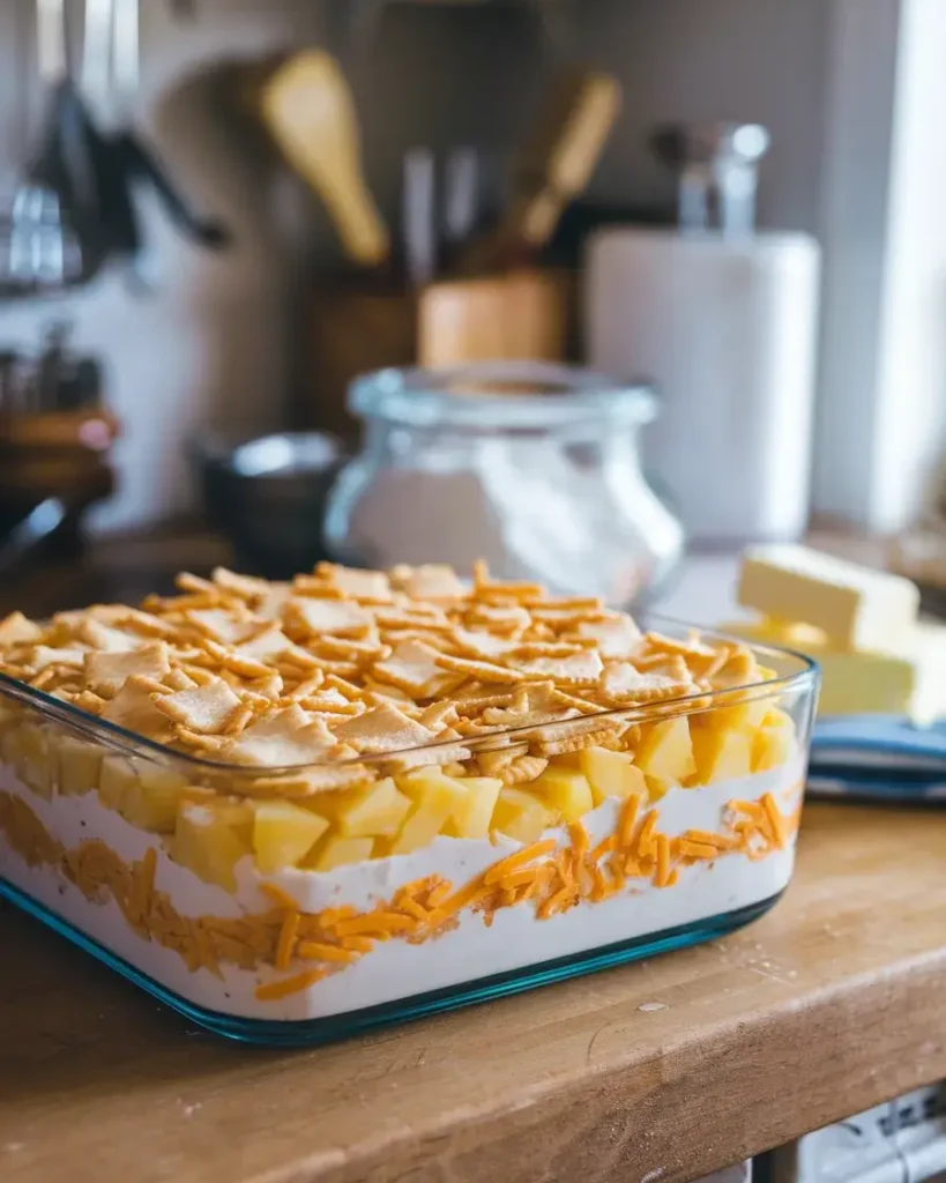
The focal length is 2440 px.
Determine the length of the glass jar lid at (x=499, y=396). Report lengths in centimetres. 14.3cm
Tell me the actual length of the wooden utensil holder at (x=431, y=332). Report lengths in centimetres. 16.3cm
Of the two, the wooden utensil holder at (x=431, y=332) and the butter block at (x=829, y=596), which one is farther back? The wooden utensil holder
Straight-line distance, the small jar at (x=507, y=480) to the butter block at (x=829, y=596) in centimetres? 19.4cm
